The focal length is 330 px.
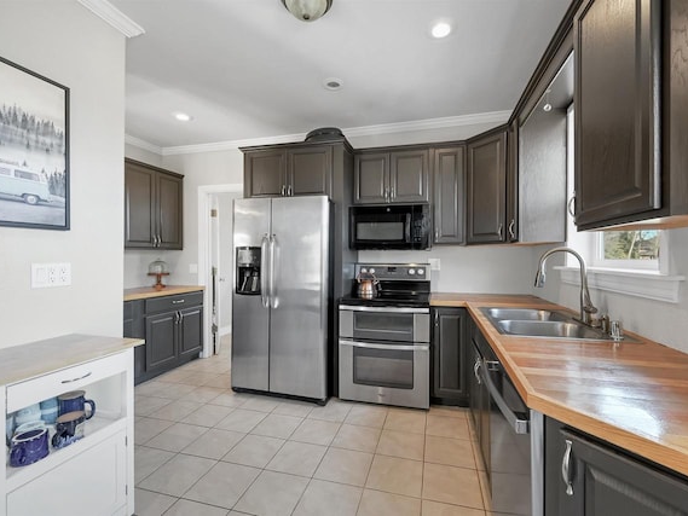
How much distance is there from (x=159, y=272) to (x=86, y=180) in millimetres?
2317

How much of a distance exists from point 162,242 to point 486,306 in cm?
353

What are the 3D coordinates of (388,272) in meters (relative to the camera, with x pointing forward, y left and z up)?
(3.33, -0.46, -0.15)

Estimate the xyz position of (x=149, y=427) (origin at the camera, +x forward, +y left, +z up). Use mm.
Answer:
(2458, 1437, -1254)

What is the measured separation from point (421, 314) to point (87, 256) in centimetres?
225

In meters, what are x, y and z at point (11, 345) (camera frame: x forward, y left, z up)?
(1.46, 1.44, -0.38)

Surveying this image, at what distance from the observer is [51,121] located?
5.20 ft

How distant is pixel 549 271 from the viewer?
8.65 ft

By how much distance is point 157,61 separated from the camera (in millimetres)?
2350

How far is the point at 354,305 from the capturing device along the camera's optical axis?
9.27 ft

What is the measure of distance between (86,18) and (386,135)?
2.49m

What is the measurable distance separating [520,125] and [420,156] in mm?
938

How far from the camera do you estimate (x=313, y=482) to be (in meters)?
1.83

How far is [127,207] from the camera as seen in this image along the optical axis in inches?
134

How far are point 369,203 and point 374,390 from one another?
171 cm

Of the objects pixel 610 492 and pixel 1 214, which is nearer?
pixel 610 492

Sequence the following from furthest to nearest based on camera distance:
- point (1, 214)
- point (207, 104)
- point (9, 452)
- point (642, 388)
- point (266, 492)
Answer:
point (207, 104) → point (266, 492) → point (1, 214) → point (9, 452) → point (642, 388)

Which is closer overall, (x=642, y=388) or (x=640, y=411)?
(x=640, y=411)

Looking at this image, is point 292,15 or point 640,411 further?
point 292,15

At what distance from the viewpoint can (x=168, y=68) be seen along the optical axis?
2437mm

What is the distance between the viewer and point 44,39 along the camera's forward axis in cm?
158

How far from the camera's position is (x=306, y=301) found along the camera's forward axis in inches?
110

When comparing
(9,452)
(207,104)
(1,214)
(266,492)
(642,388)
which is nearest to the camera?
(642,388)
